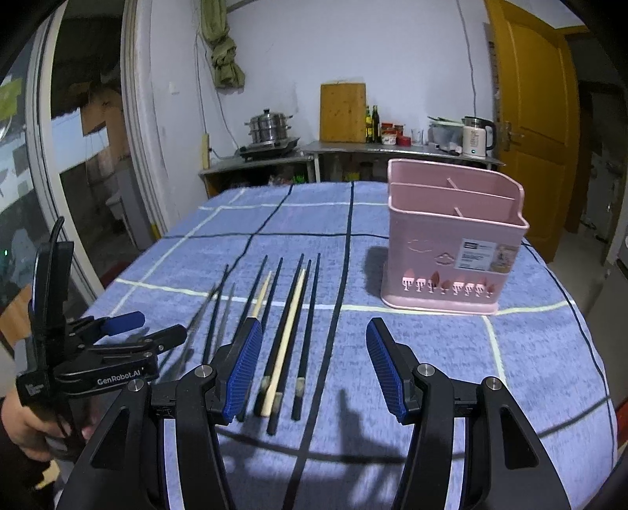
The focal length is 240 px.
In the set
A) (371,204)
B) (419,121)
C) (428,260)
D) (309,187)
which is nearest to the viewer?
(428,260)

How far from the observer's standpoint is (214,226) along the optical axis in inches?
18.66

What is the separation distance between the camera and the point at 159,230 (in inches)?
50.26

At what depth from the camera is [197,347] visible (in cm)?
22.3

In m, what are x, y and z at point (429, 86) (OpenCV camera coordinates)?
(0.791, -1.198, 1.160)

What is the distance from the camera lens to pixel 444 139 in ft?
3.919

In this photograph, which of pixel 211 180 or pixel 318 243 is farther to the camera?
pixel 211 180

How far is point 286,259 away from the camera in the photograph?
347 millimetres

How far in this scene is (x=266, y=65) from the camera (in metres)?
1.284

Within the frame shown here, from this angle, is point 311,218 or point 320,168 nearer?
point 311,218

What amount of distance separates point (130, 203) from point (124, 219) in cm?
42.0

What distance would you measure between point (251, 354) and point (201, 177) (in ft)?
5.050

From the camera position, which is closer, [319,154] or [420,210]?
[420,210]

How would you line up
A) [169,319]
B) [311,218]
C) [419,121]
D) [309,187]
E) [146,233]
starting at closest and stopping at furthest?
[169,319]
[311,218]
[309,187]
[419,121]
[146,233]

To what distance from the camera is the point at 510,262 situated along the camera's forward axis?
7.07 inches

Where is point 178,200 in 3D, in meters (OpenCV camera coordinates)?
(-0.776, -0.369, 1.219)

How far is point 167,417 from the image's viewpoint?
60mm

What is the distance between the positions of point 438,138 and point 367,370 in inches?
61.64

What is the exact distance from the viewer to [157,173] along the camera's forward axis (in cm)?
106.3

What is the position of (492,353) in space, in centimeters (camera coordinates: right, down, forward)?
(17.4, 8.6, 17.3)

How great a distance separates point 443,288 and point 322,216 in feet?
0.934

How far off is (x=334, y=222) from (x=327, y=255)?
0.360 ft

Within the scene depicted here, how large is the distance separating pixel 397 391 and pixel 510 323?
0.752 ft
